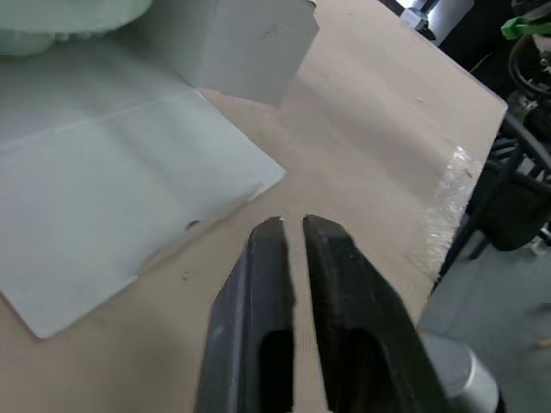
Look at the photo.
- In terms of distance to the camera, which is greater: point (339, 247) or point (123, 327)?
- It would be point (123, 327).
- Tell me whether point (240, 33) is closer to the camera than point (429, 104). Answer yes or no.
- Yes.
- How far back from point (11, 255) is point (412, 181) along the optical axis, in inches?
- I'd say 7.1 inches.
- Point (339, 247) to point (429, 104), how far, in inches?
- roughly 16.9 inches
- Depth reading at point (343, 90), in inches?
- Estimated at 13.5 inches.
